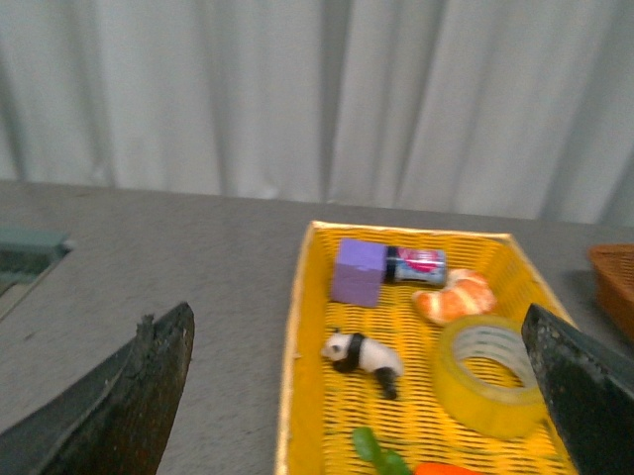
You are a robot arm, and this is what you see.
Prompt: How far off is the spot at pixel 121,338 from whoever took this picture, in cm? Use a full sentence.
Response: The camera is separated from the spot at pixel 121,338 by 44.5cm.

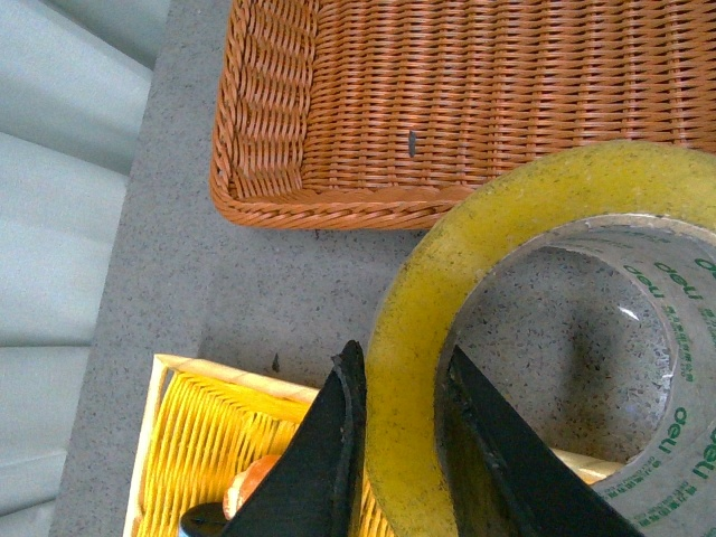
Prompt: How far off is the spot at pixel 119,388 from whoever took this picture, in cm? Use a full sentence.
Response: The camera is separated from the spot at pixel 119,388 by 39.1cm.

